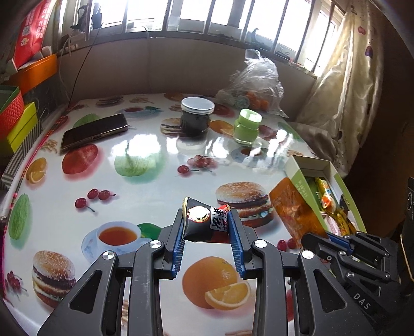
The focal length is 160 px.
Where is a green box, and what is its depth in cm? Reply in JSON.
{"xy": [303, 181], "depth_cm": 24.1}
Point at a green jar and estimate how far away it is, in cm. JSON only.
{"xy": [246, 127], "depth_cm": 30.8}
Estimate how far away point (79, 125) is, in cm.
29.1
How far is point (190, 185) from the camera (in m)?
0.238
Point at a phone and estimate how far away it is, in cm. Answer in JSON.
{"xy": [94, 131], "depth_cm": 27.1}
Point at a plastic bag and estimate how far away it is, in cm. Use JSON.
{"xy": [258, 83], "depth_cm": 40.4}
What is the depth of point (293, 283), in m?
0.060
